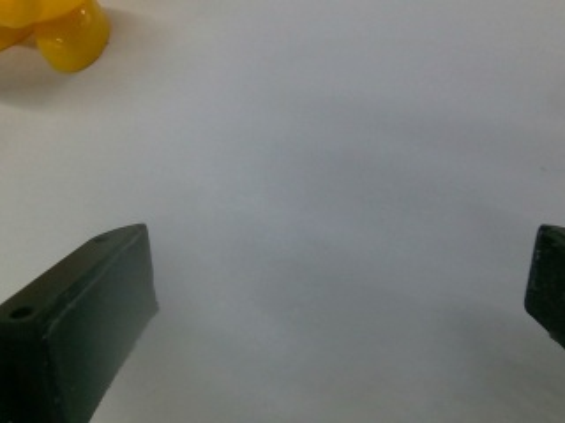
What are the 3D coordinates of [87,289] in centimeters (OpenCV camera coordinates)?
(-3.4, 1.4, 6.9)

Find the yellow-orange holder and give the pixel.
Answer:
(27, 30)

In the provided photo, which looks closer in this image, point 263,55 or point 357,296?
point 357,296

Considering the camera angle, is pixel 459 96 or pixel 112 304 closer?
pixel 112 304

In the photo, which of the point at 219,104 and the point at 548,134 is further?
the point at 219,104

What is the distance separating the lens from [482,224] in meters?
0.128

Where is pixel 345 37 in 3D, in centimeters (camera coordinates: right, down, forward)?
(3.0, -8.3, 18.1)

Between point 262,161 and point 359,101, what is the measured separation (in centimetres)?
4.9

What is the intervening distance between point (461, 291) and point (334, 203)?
0.170 ft

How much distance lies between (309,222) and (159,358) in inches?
2.60

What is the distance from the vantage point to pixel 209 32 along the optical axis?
0.197 m

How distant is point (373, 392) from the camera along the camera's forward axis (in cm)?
10.9

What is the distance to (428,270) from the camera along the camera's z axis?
12.3 cm

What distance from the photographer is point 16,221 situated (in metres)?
0.157

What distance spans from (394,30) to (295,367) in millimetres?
156

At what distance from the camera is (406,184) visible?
140mm

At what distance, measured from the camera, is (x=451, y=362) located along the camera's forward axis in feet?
0.360

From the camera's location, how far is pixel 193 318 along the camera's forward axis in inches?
5.01
